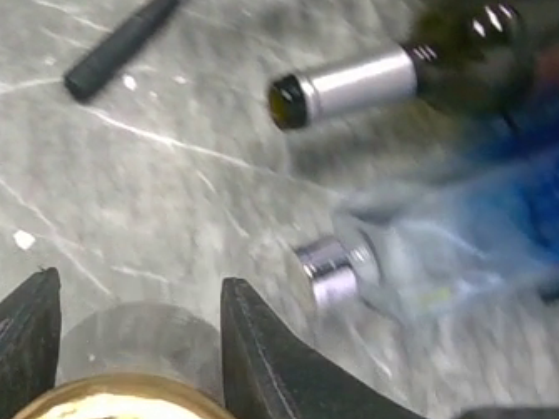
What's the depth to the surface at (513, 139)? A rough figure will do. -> about 16 inches
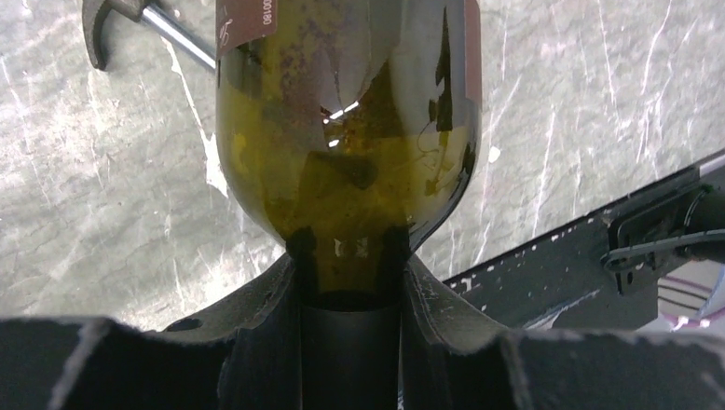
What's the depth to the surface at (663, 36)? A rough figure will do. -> about 12 inches
